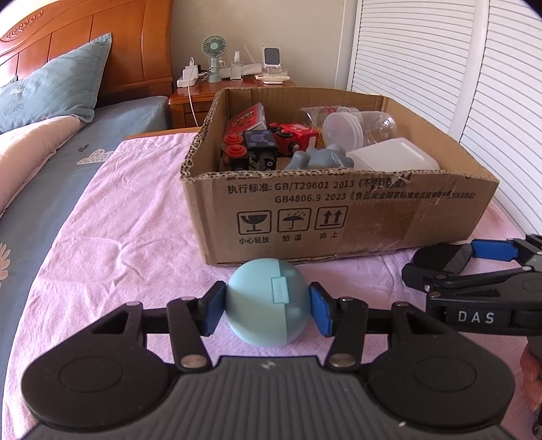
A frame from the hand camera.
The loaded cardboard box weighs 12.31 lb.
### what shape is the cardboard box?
rectangular, open top

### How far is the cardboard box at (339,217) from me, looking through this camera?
That's 15.6cm.

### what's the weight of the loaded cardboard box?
12.31 lb

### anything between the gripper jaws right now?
Yes, a smooth light teal object is between the jaws.

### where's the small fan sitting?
It's on the wooden nightstand in the background.

